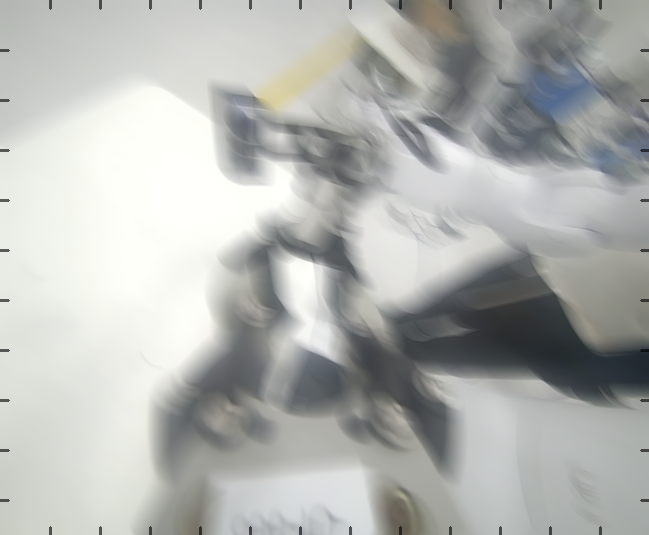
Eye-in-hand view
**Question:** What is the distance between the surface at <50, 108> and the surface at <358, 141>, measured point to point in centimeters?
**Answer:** 168.8 centimeters

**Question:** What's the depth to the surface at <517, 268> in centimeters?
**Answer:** 68.0 centimeters

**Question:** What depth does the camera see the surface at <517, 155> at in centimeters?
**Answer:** 240.3 centimeters

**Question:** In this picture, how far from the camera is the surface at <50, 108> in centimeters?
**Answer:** 107.0 centimeters

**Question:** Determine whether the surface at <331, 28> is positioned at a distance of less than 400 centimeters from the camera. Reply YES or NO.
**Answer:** YES

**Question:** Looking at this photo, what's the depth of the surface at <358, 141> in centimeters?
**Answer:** 17.2 centimeters

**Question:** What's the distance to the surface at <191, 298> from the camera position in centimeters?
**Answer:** 39.9 centimeters

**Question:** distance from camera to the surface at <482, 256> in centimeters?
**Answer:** 217.7 centimeters

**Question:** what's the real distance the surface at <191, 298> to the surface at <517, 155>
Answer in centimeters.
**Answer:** 335.9 centimeters

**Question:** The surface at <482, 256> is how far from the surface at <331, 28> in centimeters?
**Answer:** 300.0 centimeters

